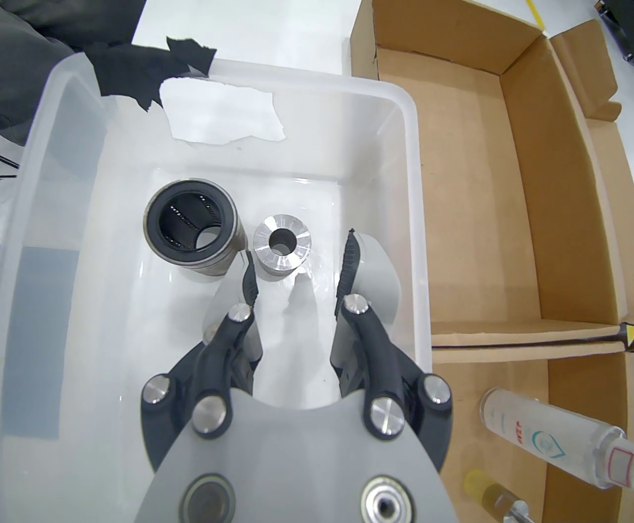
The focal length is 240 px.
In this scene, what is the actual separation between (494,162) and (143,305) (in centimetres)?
37.7

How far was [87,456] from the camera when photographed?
0.160m

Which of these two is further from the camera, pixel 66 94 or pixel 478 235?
pixel 478 235

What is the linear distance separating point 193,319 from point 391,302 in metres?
0.159

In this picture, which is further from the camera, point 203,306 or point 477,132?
point 477,132

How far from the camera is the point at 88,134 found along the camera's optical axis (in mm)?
135

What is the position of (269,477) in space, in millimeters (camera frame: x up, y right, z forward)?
(-47, -8, 47)

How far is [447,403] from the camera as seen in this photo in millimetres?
65

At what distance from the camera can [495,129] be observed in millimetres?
264

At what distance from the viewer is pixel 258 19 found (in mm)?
252

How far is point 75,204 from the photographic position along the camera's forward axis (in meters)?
0.129

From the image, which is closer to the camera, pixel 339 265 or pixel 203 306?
pixel 203 306

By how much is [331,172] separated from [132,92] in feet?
0.497

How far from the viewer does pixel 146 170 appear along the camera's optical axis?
7.97 inches

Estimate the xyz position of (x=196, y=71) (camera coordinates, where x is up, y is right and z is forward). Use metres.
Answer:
(0.096, -0.059, 0.122)

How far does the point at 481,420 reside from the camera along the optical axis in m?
0.203

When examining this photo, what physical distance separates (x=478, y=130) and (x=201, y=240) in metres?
0.322

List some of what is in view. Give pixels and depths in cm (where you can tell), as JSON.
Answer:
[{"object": "clear plastic bin", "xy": [410, 149]}, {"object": "small silver bushing", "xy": [282, 245], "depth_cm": 17.7}, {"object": "larger steel linear bearing", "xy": [190, 230], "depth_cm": 17.9}]
